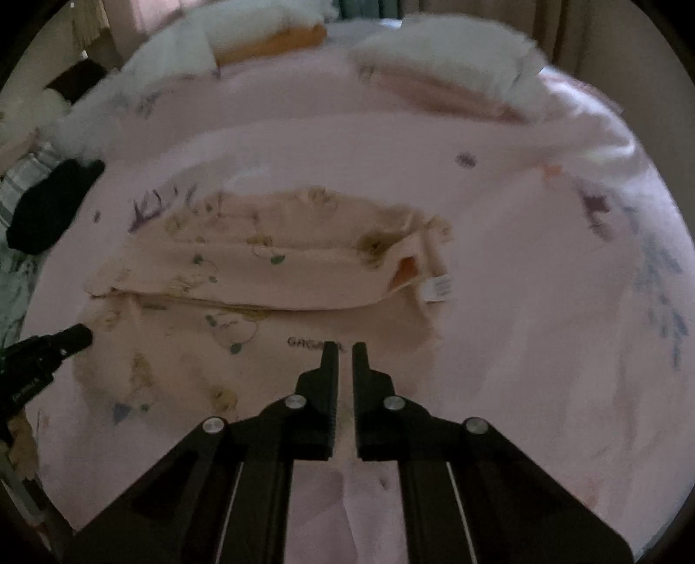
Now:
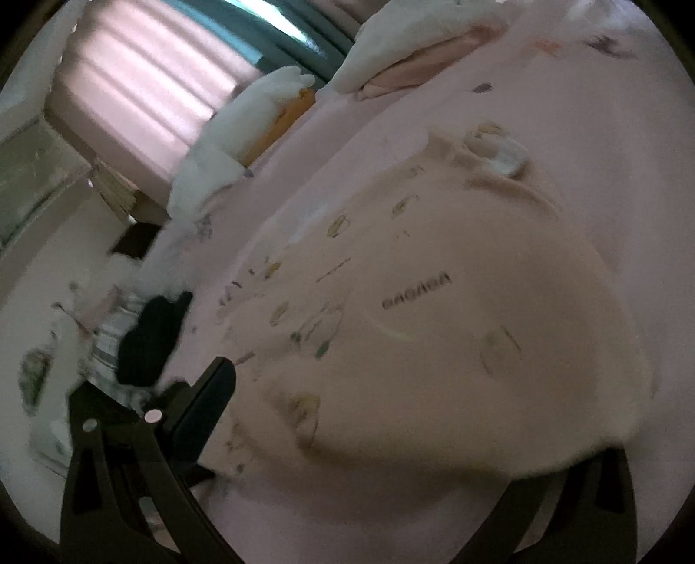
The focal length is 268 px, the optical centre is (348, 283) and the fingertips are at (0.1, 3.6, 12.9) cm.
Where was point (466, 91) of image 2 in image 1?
[452, 152]
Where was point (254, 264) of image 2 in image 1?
[180, 185]
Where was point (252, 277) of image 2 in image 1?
[175, 198]
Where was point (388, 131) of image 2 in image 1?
[364, 138]
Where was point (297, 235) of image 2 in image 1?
[231, 183]
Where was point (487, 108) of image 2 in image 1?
[454, 185]
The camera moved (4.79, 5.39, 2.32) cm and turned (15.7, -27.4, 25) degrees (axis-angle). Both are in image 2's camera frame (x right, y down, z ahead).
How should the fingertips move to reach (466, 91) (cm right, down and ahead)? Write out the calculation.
Match in image 1: (452, 152)
Lens distortion: too large to triangulate
Estimated depth ≈ 19.8 cm
Right of the camera ≈ 11.9 cm
Down from the camera ≈ -19.3 cm
Offset = (right, down, depth) − fingertips = (11.9, -19.3, 19.8) − (0.1, 3.6, 12.9) = (11.8, -22.9, 6.9) cm
Between the fingers? no
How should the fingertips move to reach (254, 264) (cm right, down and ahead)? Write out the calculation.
Match in image 1: (180, 185)
Lens distortion: too large to triangulate
Estimated depth ≈ 33.1 cm
Right of the camera ≈ -12.1 cm
Down from the camera ≈ -2.4 cm
Offset = (right, down, depth) − fingertips = (-12.1, -2.4, 33.1) − (0.1, 3.6, 12.9) = (-12.2, -6.0, 20.2) cm
Between the fingers? no
